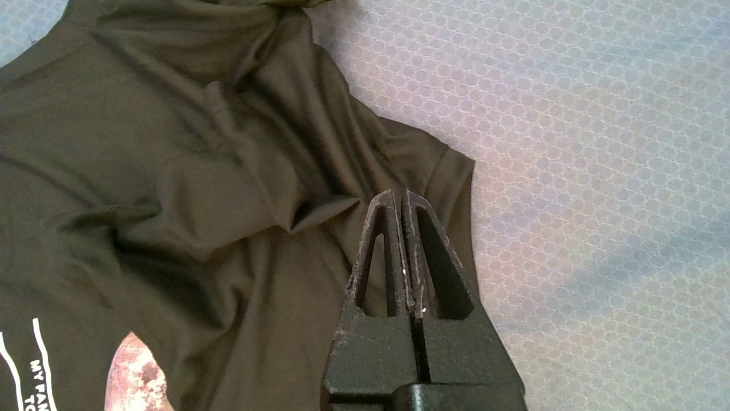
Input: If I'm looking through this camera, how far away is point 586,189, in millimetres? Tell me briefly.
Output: About 204 mm.
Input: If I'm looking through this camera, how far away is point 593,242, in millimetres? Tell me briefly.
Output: About 205 mm.
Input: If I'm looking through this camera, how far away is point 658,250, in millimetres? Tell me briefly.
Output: About 199 mm.
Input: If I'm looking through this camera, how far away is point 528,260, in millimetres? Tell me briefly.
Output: About 210 mm.
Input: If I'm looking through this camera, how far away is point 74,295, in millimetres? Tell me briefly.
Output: About 206 mm.
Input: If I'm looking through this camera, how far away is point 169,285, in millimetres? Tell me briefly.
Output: About 194 mm.
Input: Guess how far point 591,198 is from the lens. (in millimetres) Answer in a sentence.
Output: I'd say 204 mm.
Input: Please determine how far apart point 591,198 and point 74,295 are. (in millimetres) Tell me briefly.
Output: ~297 mm
